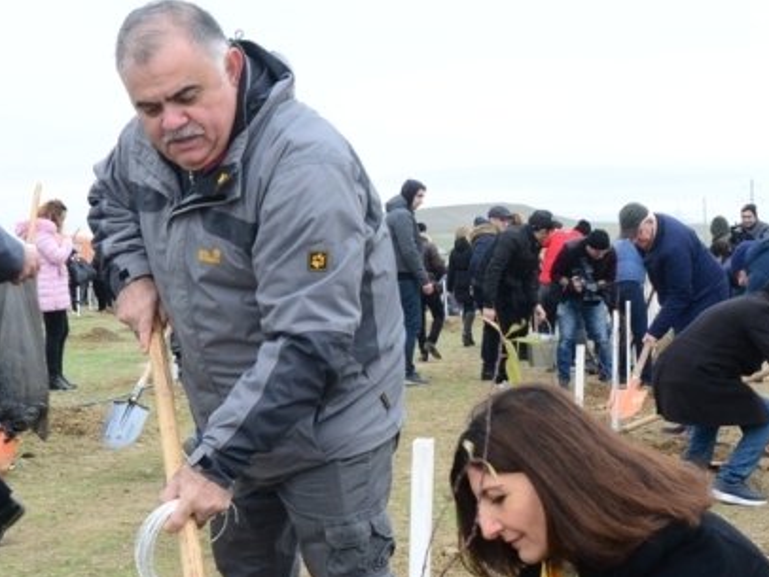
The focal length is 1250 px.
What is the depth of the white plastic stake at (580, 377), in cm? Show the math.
Edge pixels: (580, 343), (577, 403)
Physical size ≈ 36.6 cm
Size in the image = √((580 − 577)² + (403 − 343)²) = 60 px
Distance from the camera = focal length × physical size / size in the image = 1250 × 36.6 / 60 = 762.5 cm
